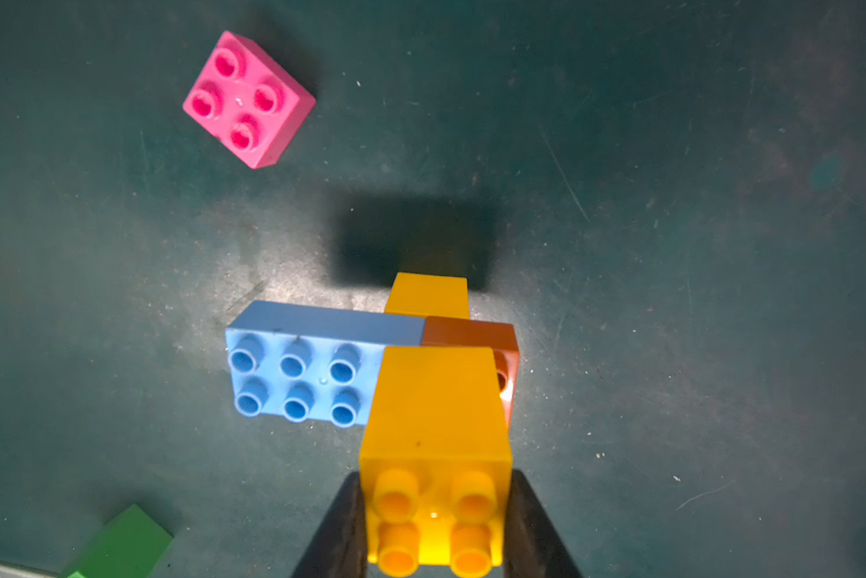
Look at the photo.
Does the yellow lego brick at (437, 458) have a width above 5 cm?
a: Yes
b: No
Answer: b
choose one, left or right: which side of the yellow lego brick at (437, 458) is the long blue brick at (304, 355) on in the picture?
a: left
b: right
Answer: a
To get to the yellow lego brick at (437, 458) in this view, which way must the pink brick at (246, 101) slide, left or right?
a: left
b: right
Answer: b
